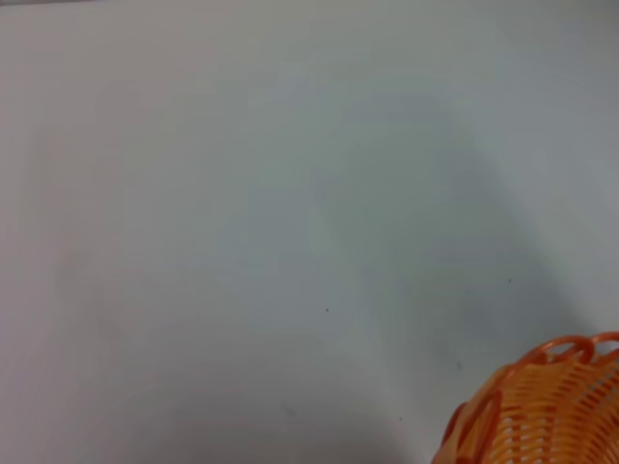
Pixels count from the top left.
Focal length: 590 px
(1) If I drew a straight line from the spot at pixel (23, 279) to the spot at pixel (592, 287), how long would it be? Report lengths in cm. Round it.
Solution: 33
(2) I need to know: is the spot at pixel (314, 47) over 94 cm from the camera? Yes or no?
Solution: no
(3) Depth to the spot at pixel (449, 391), please. Report lengths in cm. Round it.
Solution: 33
(4) Tell me which of the spot at pixel (521, 168) and the spot at pixel (19, 436) is more distant from the lens.
Solution: spot at pixel (521, 168)
(5) Determine the distance from the spot at pixel (521, 168) to the spot at pixel (314, 47). Report lengths in cm. Round it.
Solution: 16
(6) Guess how far the spot at pixel (67, 318) is from the lens. Report lengths in cm. Round it.
Solution: 31
